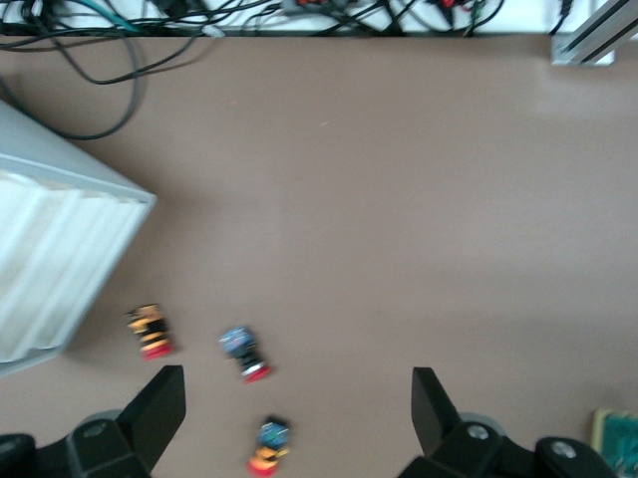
If I wanted my jaws lined up with the toy figurine, how far would I slide sideways? Use a full sentence. -> Lining my fingers up with the toy figurine takes a sideways move of 10.4 centimetres left.
Is the toy figurine still farther away than 20 centimetres along the line the tool tip is pointing? (Y/N) -> Y.
